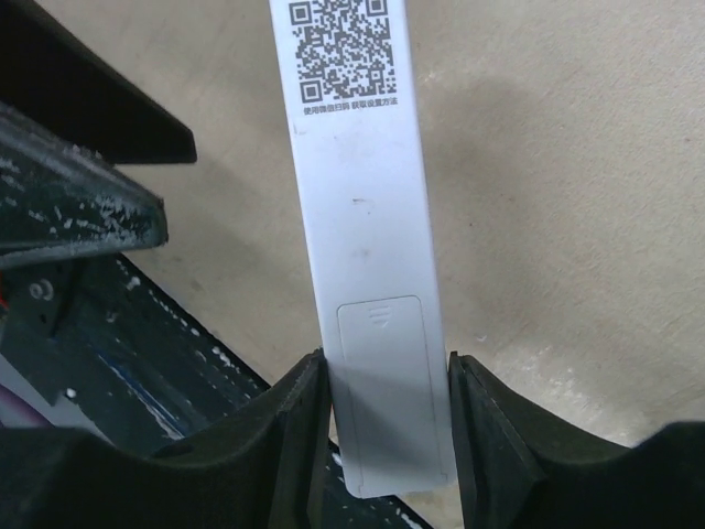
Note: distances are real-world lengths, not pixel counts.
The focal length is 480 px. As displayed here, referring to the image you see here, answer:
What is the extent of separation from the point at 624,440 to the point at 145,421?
27.0 centimetres

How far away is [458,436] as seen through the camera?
117mm

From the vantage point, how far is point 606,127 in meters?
0.17

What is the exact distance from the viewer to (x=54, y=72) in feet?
0.51

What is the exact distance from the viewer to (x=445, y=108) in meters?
0.20

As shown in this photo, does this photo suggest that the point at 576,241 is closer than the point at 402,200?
No

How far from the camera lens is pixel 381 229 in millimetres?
131

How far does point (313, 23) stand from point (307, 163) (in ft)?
0.12

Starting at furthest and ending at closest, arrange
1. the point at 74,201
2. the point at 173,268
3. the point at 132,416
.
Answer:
the point at 132,416 > the point at 173,268 > the point at 74,201

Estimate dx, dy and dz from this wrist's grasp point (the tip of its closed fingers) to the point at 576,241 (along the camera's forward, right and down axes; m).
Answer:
(0.035, 0.076, -0.037)

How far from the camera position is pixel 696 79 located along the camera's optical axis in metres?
0.16

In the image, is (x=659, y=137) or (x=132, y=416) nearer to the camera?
(x=659, y=137)

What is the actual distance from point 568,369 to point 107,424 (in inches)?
11.43

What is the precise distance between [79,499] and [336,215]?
4.04 inches

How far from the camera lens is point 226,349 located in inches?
10.91

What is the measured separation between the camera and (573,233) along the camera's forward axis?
182 mm

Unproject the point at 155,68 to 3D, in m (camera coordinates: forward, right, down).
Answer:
(0.271, -0.106, -0.106)

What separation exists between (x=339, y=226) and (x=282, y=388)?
0.152 feet

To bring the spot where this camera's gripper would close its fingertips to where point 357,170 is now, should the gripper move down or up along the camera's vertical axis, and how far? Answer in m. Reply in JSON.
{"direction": "up", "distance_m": 0.054}

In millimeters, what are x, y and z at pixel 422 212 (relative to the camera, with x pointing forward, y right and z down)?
(131, 20, -14)

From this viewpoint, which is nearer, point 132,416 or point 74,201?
point 74,201

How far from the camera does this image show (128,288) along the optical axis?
0.996 feet

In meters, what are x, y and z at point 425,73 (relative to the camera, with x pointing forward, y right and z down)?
(0.201, 0.031, -0.081)

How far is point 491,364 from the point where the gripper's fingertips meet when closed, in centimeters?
7.8

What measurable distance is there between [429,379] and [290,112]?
3.26 inches

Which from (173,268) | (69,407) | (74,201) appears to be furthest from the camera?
(69,407)

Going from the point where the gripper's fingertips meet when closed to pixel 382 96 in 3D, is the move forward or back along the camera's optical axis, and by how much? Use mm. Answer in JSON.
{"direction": "back", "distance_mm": 20}
